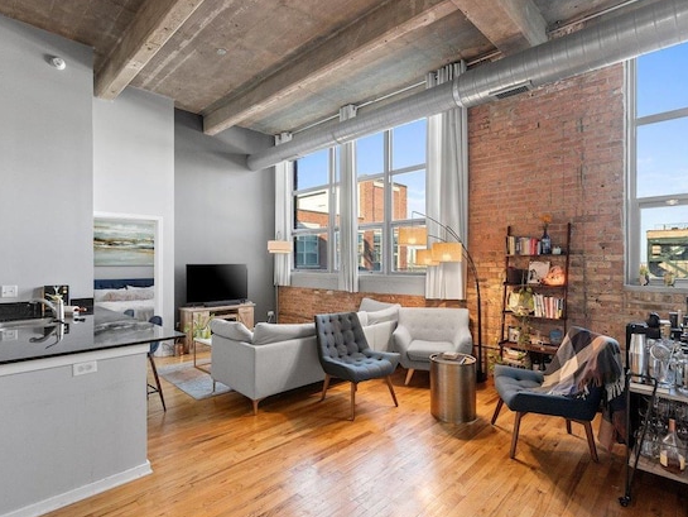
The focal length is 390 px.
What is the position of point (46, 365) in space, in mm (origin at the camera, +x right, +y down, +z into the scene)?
(-1714, 617, 2233)

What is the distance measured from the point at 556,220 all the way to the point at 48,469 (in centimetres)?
493

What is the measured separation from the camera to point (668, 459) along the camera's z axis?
2403 mm

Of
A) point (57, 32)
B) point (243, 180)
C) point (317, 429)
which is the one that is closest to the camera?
point (317, 429)

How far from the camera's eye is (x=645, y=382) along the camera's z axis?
95.0 inches

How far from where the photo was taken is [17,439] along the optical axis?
2153mm

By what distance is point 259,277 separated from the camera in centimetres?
790

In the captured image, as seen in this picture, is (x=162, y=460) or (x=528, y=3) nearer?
(x=162, y=460)

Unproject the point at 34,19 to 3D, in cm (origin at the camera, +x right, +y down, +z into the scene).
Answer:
(-314, -242, 394)

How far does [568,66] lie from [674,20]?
725 millimetres

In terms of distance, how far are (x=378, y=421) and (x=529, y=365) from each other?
1996mm

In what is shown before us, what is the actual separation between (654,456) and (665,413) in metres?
0.29

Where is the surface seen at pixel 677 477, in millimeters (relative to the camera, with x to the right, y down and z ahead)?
(1949, 1279, 2341)

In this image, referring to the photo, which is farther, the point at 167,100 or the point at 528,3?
the point at 167,100

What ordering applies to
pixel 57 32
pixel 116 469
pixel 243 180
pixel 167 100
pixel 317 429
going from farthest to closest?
1. pixel 243 180
2. pixel 167 100
3. pixel 57 32
4. pixel 317 429
5. pixel 116 469

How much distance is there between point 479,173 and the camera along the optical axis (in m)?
5.13

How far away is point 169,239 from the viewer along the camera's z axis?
6135 mm

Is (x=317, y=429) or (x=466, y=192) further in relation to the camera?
(x=466, y=192)

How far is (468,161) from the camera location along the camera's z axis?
522 centimetres

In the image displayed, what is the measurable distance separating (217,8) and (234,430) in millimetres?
3937

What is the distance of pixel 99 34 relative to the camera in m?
4.25

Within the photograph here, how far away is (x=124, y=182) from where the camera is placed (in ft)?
18.3

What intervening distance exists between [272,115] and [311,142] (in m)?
1.41
